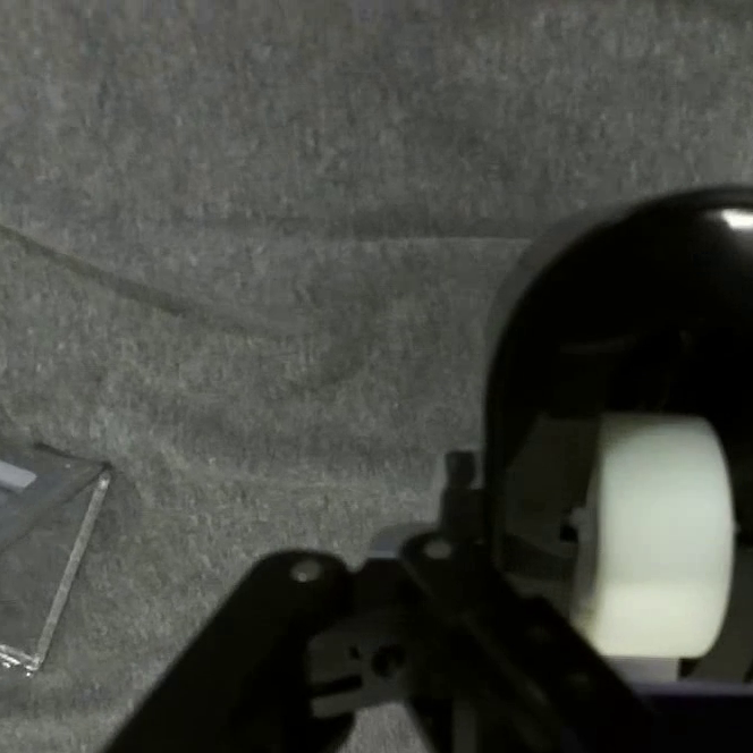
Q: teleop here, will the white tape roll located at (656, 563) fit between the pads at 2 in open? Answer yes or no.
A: Yes
